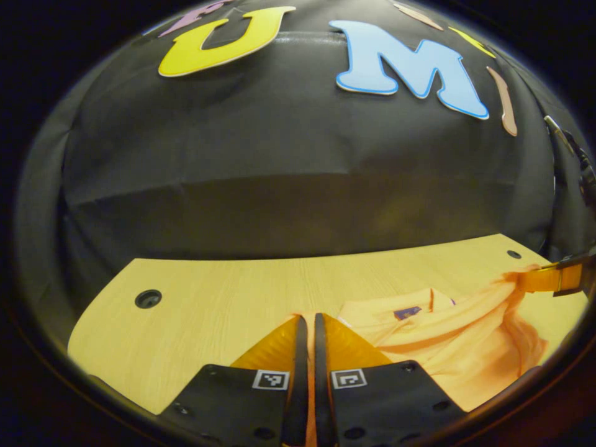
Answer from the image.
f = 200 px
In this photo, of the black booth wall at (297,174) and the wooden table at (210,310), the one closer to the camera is the wooden table.
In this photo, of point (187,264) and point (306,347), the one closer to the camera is point (306,347).
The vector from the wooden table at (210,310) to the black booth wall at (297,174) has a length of 0.275 meters.
